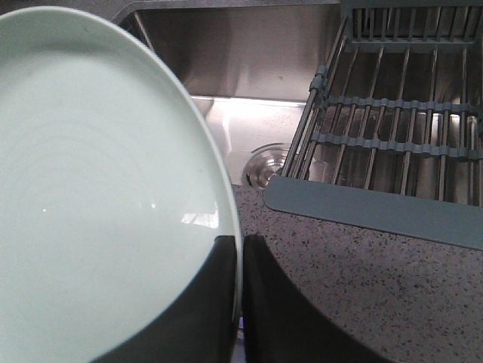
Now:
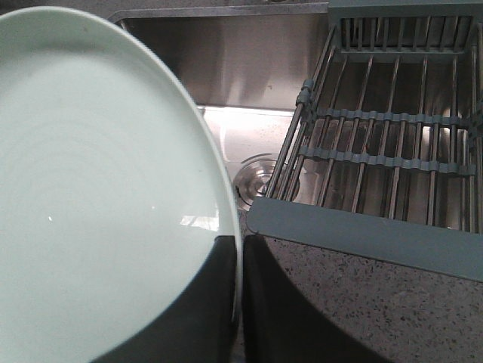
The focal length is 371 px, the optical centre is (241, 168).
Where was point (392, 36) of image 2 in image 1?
[402, 27]
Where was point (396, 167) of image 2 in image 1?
[407, 152]
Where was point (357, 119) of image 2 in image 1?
[368, 106]
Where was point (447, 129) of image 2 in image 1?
[457, 116]
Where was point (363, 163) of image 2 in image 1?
[374, 148]
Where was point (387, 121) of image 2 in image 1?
[398, 108]
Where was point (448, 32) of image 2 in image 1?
[458, 23]
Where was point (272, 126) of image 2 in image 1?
[281, 117]
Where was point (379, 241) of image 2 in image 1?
[393, 216]
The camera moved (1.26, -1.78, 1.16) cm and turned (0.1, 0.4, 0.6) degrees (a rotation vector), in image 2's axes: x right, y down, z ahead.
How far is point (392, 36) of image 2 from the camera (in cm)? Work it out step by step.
Same point in image 1: (402, 27)
Lens distortion: small
Without the rotation = (402, 27) rotated by (-0.1, -0.4, -0.6) degrees = (397, 27)
Disparity in y = 27 - 36 = -9 px, too small to triangulate
Depth ≈ 51.0 cm
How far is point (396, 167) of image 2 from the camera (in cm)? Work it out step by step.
Same point in image 1: (407, 152)
Lens distortion: small
Without the rotation = (407, 152) rotated by (-0.1, -0.4, -0.6) degrees = (404, 151)
Disparity in y = 151 - 167 = -16 px
Pixels from centre = 151 - 168 = -17 px
Depth = (focal length · move down - pixels from centre · move ahead) / disparity = (371 · (-1.78) - (-17) · 1.16) / (-16) = (-660.38 - (-19.72)) / (-16) = -640.66 / (-16) = 40.0 cm
